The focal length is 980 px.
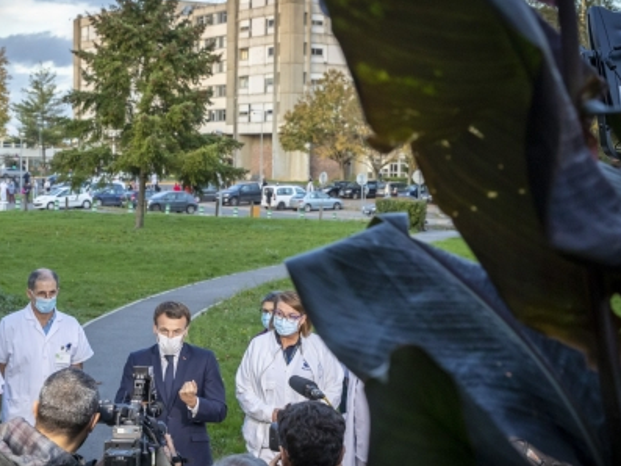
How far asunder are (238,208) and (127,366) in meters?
51.2

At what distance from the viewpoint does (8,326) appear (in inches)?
296

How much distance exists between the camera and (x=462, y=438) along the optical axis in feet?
3.34

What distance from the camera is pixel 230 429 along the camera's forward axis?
9468 millimetres

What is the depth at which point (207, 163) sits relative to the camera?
36.5m

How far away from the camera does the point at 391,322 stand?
112 centimetres

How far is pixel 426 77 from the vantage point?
103 centimetres

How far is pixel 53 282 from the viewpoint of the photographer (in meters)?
7.82

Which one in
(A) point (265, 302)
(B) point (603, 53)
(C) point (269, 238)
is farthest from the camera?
(C) point (269, 238)

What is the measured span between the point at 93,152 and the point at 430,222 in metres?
13.6

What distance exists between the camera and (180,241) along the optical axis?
98.3ft

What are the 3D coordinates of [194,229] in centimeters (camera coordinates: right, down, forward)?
(-419, -14, 3523)

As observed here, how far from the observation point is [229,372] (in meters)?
11.6

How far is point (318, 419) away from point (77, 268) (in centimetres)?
1884

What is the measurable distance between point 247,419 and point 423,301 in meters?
6.19

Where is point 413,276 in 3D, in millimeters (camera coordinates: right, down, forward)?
(122, 51, 1167)

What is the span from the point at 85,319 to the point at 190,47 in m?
23.6

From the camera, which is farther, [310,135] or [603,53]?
[310,135]

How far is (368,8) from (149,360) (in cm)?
600

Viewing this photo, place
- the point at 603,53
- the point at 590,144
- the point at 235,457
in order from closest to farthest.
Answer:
1. the point at 590,144
2. the point at 235,457
3. the point at 603,53

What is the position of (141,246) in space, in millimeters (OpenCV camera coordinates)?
(-4823, 379, 27700)

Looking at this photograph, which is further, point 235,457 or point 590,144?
point 235,457

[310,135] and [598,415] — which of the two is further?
[310,135]
